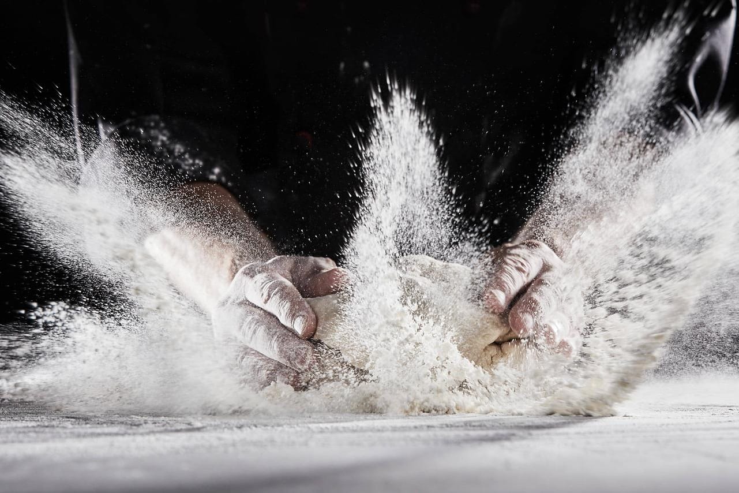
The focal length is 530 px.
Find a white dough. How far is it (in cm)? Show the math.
Position in the image: (428, 305)
Edges: (313, 310), (507, 324)
Size in pixels = √((507 − 313)² + (324 − 310)²) = 195 px
Physical size ≈ 15.5 cm
Depth = focal length × physical size / size in pixels = 530 × 15.5 / 195 = 42.1 cm
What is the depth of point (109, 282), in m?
0.605
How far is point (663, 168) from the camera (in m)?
0.545
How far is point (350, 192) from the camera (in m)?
0.584
